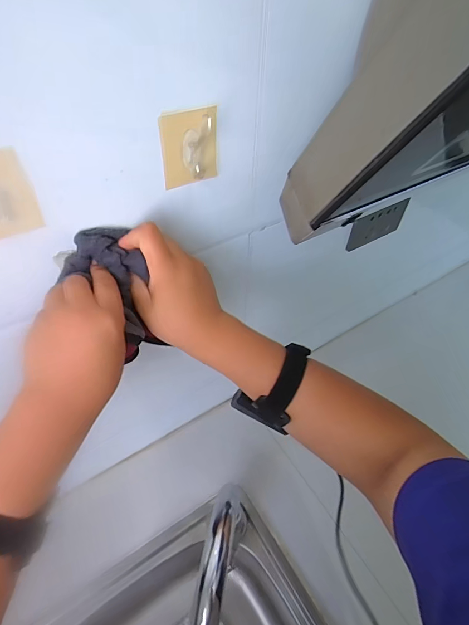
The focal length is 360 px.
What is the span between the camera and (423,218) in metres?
1.11

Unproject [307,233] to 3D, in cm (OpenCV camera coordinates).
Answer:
(6.3, -6.9, 30.7)

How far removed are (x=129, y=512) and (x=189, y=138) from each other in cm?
58.1

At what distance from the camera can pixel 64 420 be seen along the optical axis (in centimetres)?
25.4

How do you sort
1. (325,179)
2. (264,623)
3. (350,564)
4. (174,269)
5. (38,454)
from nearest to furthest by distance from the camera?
(38,454) → (325,179) → (174,269) → (350,564) → (264,623)

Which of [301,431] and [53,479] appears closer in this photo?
[53,479]

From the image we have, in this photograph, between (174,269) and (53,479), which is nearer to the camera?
(53,479)

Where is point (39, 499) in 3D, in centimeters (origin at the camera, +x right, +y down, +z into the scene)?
(-13.2, 12.7, 24.2)

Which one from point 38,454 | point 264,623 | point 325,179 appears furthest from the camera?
point 264,623

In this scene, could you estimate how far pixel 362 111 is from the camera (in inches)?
9.80

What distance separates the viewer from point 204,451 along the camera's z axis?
66.8 cm

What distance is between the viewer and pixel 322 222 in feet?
0.95

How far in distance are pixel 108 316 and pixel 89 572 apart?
473 millimetres

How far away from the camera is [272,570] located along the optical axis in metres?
0.54

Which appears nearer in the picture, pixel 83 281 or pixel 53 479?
pixel 53 479

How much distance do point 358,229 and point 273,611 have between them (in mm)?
649

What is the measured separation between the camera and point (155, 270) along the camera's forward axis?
0.32 meters

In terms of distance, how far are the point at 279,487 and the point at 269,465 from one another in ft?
0.13

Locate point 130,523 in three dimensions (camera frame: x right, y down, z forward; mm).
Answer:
(-172, 349, 588)

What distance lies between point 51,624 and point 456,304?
1407 mm

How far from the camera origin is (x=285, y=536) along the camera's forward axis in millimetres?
591

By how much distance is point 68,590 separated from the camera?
1.648 feet

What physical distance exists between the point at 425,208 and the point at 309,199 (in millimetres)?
948
